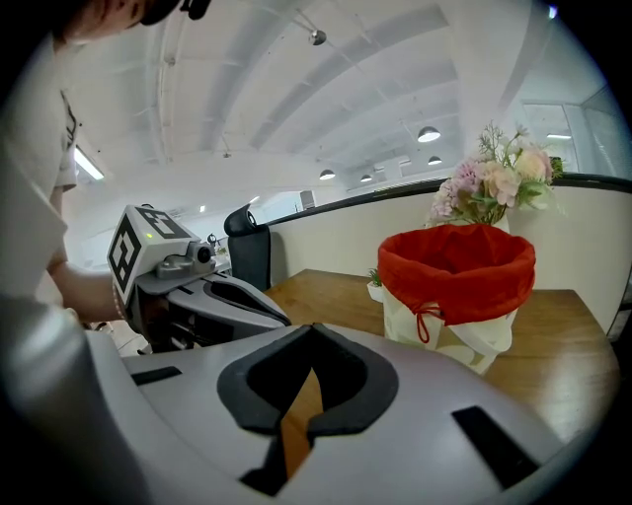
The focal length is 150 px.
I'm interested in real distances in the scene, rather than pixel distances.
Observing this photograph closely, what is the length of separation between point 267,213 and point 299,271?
16.887 ft

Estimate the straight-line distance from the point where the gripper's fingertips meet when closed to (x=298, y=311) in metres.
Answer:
0.34

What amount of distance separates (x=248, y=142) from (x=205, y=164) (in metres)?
1.27

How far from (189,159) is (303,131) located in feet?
10.26

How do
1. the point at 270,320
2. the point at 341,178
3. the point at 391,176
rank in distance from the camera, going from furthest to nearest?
1. the point at 341,178
2. the point at 391,176
3. the point at 270,320

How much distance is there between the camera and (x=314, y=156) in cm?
471.2

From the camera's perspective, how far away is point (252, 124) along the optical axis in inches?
109.07

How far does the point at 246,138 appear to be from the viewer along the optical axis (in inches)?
124.28

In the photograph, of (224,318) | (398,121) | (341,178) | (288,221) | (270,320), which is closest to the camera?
(224,318)

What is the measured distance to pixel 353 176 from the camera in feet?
18.40

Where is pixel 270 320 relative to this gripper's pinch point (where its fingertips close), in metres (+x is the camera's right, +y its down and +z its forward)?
(-0.029, 0.005, 0.008)

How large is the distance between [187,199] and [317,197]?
434.6 centimetres

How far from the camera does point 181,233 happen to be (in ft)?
0.42

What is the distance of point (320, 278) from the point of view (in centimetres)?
60.4

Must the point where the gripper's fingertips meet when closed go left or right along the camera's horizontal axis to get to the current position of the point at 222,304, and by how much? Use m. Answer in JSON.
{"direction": "left", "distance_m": 0.068}

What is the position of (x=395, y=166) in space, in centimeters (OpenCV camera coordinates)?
(292.9, -303.6, 457.3)

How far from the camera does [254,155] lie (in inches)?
148.13

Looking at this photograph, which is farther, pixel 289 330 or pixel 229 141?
pixel 229 141

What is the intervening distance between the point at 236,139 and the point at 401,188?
171.84 inches

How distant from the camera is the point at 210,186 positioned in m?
3.46

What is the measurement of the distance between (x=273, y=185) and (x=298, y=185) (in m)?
0.93

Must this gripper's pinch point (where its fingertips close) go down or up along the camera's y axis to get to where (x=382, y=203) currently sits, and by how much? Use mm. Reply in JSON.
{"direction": "up", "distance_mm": 192}

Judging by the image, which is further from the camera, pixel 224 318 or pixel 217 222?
pixel 217 222

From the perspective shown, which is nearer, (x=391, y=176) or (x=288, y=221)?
(x=288, y=221)

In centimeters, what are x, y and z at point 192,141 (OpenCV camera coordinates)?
(-286.8, -256.1, 243.6)

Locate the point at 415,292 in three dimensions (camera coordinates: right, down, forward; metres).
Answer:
(0.085, 0.036, 0.109)

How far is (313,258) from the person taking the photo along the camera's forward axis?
2.301 ft
